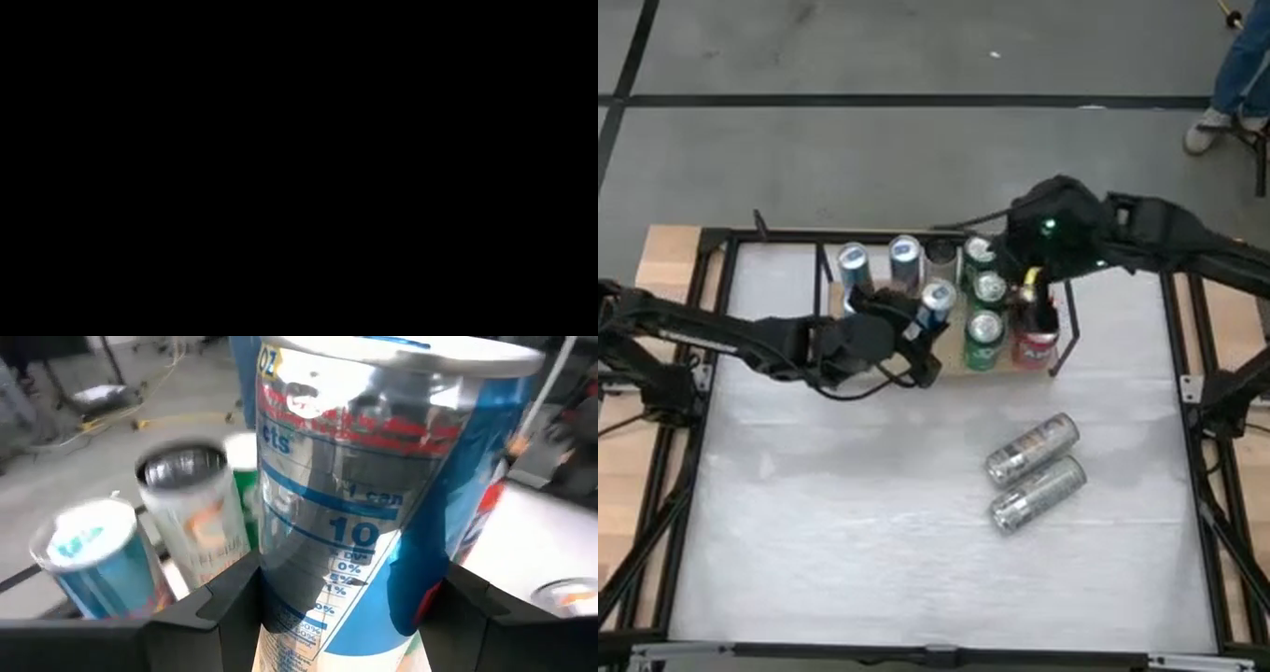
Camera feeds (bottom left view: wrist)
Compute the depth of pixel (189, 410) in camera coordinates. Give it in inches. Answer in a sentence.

In camera coordinates, pixel (189, 410) has a depth of 101.4 in.

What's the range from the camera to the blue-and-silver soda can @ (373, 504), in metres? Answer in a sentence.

The distance from the camera to the blue-and-silver soda can @ (373, 504) is 0.056 m.

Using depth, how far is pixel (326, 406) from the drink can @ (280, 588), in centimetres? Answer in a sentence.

distance from pixel (326, 406) to the drink can @ (280, 588) is roughly 4.8 cm

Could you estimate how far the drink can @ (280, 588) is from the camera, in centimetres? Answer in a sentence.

The depth of the drink can @ (280, 588) is 7.9 cm.

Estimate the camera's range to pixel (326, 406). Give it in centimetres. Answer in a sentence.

From the lens, pixel (326, 406) is about 5.2 cm away.

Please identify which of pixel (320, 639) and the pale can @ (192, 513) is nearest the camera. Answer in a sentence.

The nearer to the camera, of pixel (320, 639) and the pale can @ (192, 513), is pixel (320, 639).

